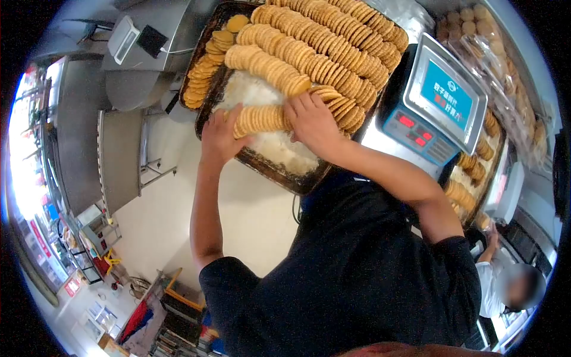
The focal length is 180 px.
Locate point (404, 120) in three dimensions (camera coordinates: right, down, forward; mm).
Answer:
(363, -168, 465)

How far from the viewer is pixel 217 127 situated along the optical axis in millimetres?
429

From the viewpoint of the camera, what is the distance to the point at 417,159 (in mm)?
565

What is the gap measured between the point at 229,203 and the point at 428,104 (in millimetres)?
1542

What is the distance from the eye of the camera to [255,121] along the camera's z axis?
0.448 m

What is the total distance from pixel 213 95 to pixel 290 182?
0.351 metres

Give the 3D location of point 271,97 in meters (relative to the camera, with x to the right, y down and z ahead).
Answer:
(-0.045, -0.221, 0.488)

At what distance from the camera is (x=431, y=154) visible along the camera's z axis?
0.507 meters

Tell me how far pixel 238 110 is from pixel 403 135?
1.710 ft

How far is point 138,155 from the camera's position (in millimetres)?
1024

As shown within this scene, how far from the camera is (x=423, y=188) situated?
285 mm

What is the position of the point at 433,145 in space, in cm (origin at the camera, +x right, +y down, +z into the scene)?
(50.1, -10.4, 47.7)

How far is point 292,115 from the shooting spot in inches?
15.50

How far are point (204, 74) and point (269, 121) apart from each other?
10.55 inches

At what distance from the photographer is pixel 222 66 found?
440mm

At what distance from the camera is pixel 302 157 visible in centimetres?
52.7
